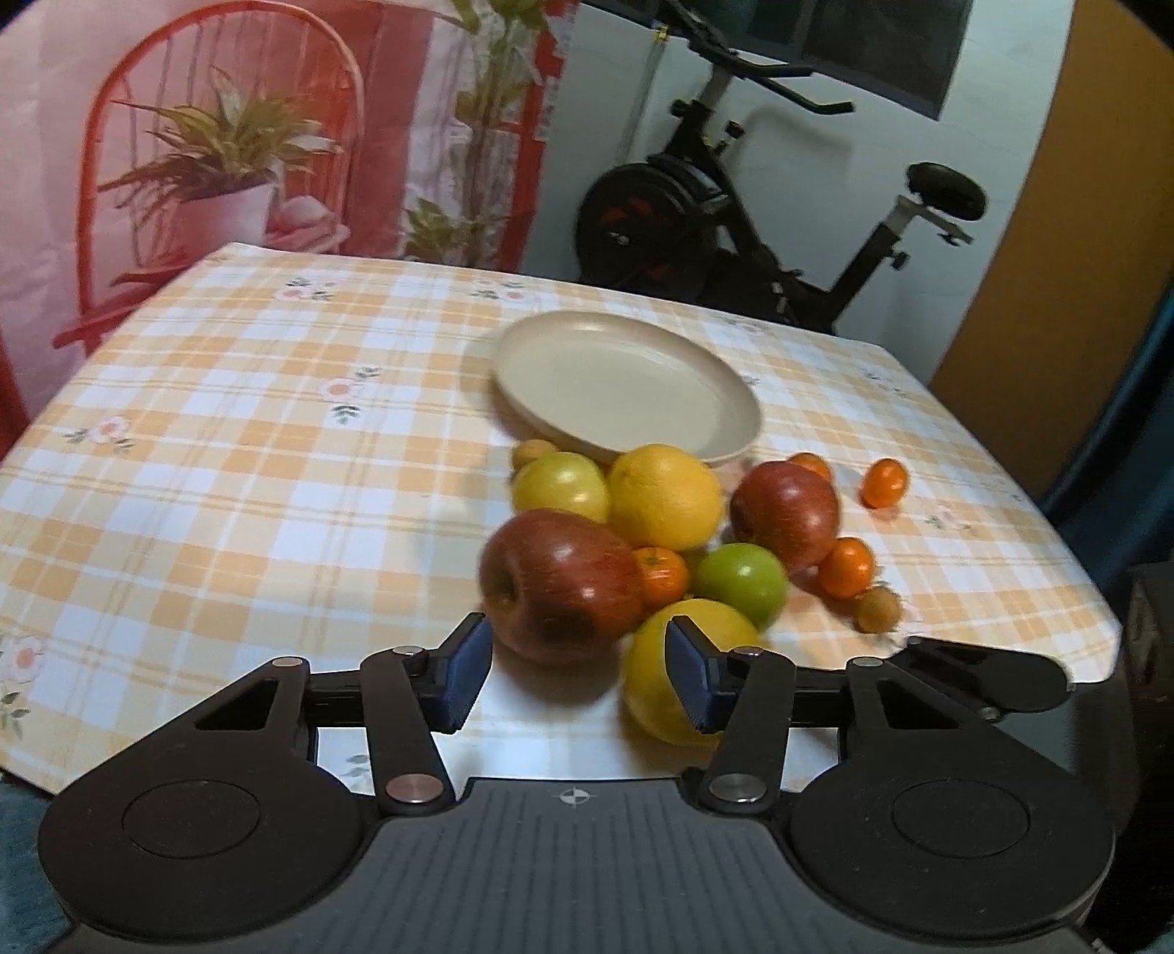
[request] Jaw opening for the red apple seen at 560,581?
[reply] approx. 61 millimeters
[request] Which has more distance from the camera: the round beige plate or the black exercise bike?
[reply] the black exercise bike
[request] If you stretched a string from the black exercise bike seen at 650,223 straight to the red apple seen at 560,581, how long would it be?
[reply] approx. 1421 millimeters
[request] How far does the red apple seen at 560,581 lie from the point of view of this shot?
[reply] approx. 193 millimeters
